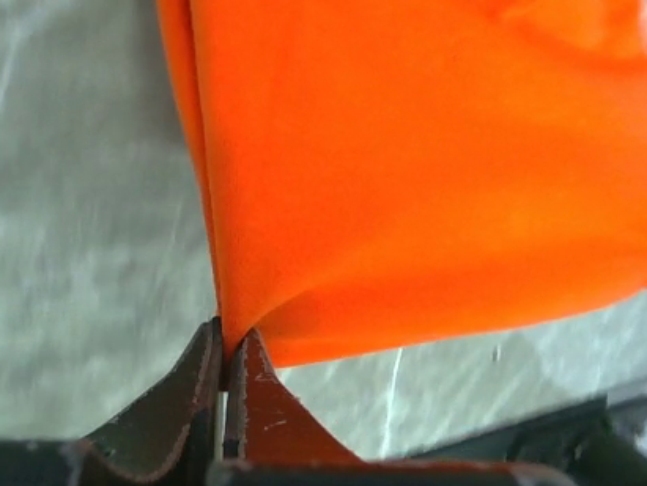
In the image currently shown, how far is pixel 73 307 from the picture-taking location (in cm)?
22.4

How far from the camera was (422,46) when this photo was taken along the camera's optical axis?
22.9 centimetres

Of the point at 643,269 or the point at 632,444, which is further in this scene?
the point at 632,444

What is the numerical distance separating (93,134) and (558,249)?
0.574 feet

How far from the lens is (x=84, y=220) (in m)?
0.211

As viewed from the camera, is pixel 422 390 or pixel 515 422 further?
pixel 515 422

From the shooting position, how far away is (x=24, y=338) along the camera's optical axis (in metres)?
0.218

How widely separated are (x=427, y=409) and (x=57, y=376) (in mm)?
247

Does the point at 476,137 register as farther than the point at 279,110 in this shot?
Yes

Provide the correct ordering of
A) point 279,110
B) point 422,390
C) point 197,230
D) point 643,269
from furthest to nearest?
point 422,390
point 643,269
point 197,230
point 279,110

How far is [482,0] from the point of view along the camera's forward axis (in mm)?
235

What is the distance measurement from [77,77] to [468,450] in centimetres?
39.0

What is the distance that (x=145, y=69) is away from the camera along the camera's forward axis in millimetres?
199

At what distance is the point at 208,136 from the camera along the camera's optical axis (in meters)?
0.186

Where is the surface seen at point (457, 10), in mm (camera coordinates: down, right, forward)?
(-84, 48, 231)

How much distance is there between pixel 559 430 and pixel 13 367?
1.460 feet

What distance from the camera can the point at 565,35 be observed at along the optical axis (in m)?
0.263

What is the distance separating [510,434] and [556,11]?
34.1 centimetres

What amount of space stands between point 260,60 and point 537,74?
0.123 m

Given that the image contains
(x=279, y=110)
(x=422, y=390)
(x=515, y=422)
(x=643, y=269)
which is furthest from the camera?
(x=515, y=422)

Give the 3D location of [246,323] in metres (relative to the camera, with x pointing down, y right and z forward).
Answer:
(0.019, -0.019, 0.147)

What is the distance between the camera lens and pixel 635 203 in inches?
10.10

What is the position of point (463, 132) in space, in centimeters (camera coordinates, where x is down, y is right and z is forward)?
(-4.3, 5.4, 25.1)
